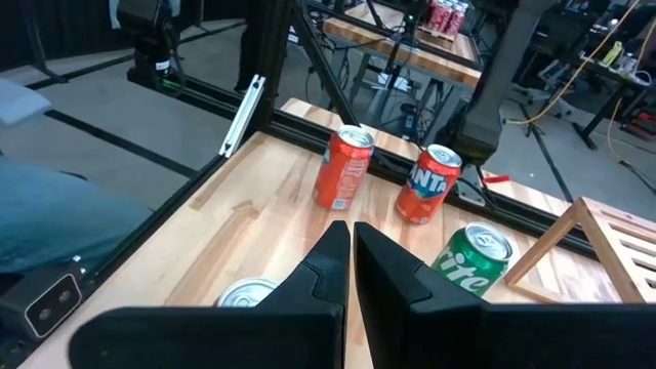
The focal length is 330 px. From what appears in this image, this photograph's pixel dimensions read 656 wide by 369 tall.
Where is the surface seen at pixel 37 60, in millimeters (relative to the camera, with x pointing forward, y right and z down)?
(2060, -1802, -754)

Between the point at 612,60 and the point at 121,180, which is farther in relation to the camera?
the point at 612,60

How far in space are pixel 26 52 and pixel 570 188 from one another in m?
4.027

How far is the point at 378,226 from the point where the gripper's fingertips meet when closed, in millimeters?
420

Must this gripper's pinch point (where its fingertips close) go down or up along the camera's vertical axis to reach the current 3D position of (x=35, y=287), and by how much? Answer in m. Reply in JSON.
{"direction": "down", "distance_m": 0.067}

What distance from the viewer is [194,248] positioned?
0.398m

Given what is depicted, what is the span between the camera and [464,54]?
164.4cm

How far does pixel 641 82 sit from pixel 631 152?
33.70 inches

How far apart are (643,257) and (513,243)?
245 mm

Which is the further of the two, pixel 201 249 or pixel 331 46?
pixel 331 46

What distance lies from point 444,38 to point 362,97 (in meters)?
1.141

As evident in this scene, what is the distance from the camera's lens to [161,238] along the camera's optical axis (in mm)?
397

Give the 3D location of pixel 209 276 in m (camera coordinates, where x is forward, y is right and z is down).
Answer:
(0.376, -0.132, 0.107)

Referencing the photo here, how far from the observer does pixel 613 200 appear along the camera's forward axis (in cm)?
280.6

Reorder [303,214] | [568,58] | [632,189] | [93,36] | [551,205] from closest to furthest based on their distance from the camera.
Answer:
[303,214] → [551,205] → [93,36] → [632,189] → [568,58]

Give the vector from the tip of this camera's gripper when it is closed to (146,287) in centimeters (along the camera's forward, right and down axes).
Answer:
(23.7, -19.9, 9.2)

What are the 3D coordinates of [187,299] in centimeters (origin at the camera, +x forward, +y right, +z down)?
(34.8, -14.5, 12.4)

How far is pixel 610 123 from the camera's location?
4.163 metres

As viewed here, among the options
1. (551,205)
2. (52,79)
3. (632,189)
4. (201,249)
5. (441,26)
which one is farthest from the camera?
(632,189)

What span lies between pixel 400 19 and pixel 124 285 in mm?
1781

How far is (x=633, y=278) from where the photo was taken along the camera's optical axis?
301 mm

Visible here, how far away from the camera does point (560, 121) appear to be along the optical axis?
419.2cm

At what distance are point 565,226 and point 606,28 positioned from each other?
4084 mm

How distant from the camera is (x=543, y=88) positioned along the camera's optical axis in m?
4.164

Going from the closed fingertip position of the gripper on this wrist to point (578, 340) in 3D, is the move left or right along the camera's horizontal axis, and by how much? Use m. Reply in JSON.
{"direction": "right", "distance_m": 0.016}

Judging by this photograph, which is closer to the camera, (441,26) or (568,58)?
(441,26)

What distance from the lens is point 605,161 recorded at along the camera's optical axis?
3.497m
